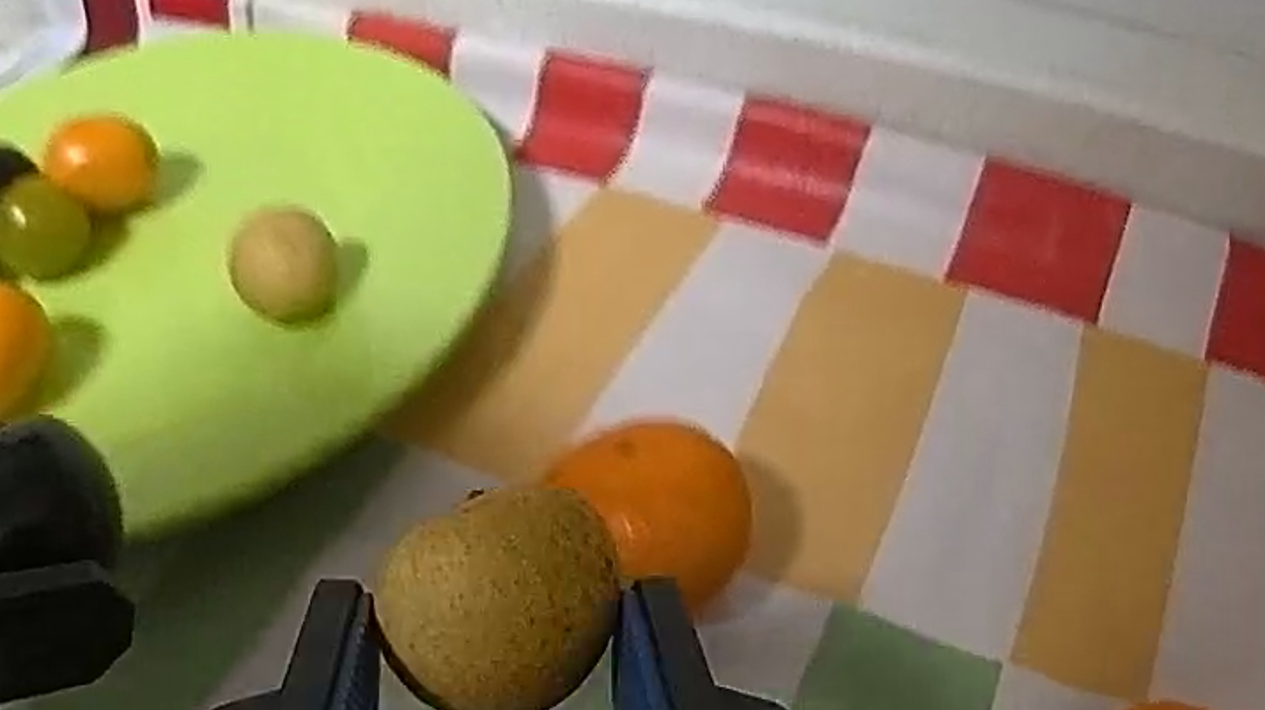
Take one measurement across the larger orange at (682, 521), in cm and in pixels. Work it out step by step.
True size ≈ 3.5 cm
Endpoints: (607, 430), (729, 578)
Size in the image = √((729 − 607)² + (578 − 430)²) = 192 px
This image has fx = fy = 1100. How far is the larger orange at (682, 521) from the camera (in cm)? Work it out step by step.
Depth = focal length × true size ÷ size in the image = 1100 × 3.5 ÷ 192 = 20.1 cm
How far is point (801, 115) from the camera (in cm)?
29.6
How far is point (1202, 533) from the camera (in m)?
0.201
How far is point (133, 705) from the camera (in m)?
0.196
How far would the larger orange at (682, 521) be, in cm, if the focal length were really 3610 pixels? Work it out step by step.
Depth = focal length × true size ÷ size in the image = 3610 × 3.5 ÷ 192 = 65.8 cm
